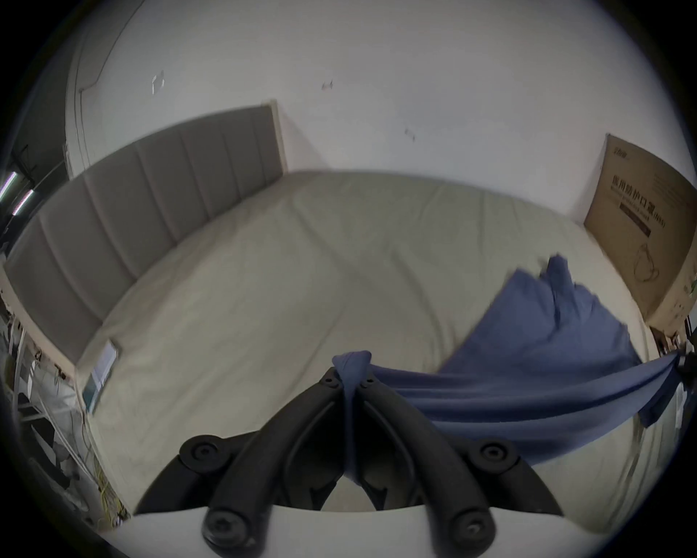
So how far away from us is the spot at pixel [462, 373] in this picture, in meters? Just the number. 0.19
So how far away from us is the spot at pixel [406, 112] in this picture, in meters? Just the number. 0.61
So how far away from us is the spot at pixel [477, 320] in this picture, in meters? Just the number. 0.24
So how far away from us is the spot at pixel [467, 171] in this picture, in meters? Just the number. 0.68
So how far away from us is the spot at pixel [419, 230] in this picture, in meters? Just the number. 0.42
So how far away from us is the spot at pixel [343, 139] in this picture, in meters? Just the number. 0.76
